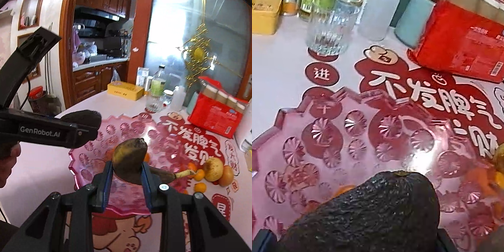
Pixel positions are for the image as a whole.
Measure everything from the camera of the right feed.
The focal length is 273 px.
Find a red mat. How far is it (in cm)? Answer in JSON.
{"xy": [439, 103], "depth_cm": 46.8}
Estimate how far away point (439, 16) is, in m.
0.445
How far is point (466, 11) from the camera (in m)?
0.420
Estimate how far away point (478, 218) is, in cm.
28.2
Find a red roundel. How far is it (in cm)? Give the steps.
Pixel: (322, 73)
Endpoints: (304, 72), (339, 75)
Apparent size = √((339 − 304)² + (75 − 72)²) = 35 px
Real size ≈ 5.6 cm
Distance = focal length × real size ÷ apparent size = 273 × 5.6 ÷ 35 = 43.7 cm
